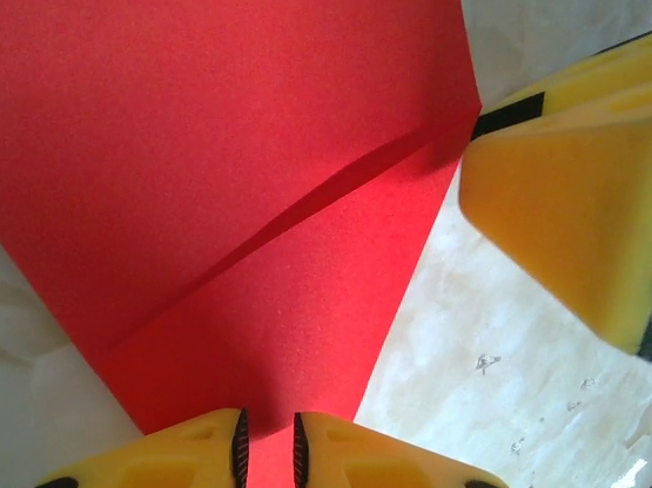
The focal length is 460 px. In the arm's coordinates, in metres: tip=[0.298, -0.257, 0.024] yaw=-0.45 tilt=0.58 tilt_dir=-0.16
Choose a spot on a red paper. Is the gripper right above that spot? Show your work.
Red paper: pixel (194, 155)
Spot straight below the gripper: (249, 408)
Gap right in the image ≈ -0.010 m
Gap up in the image ≈ 0.055 m
Image right, in the arm's axes = (cos(yaw), sin(yaw)) = (cos(-0.45), sin(-0.45)) = (0.900, -0.435)
Image up, in the arm's axes = (-sin(yaw), cos(yaw)) = (0.435, 0.900)
Move = gap right × image right + gap up × image up = -0.010 × (0.900, -0.435) + 0.055 × (0.435, 0.900) = (0.015, 0.054) m
New position = tip + move = (0.298, -0.257) + (0.015, 0.054) = (0.313, -0.203) m
Length of the move = √(0.015² + 0.054²) = 0.056 m
Lined up (within 0.02 m)? 0.056 ≥ 0.02, so no
